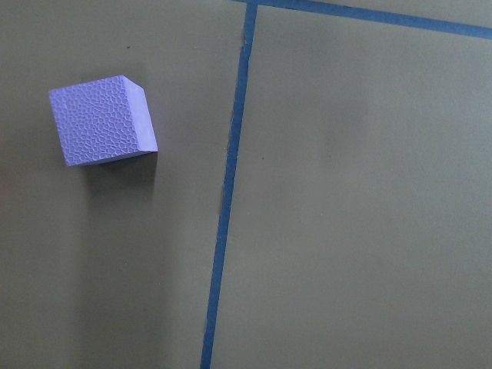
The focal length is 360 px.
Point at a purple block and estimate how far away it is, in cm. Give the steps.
Location: (101, 122)
Opposite edges: (57, 130), (148, 111)
Span in pixels = √((148 - 57)² + (130 - 111)²) = 93 px
True span ≈ 7.8 cm
Depth = focal length · true span / span in pixels = 360 · 7.8 / 93 = 30.2 cm
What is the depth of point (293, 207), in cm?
34.8
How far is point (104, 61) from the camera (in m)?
0.332
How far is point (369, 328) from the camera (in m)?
0.359
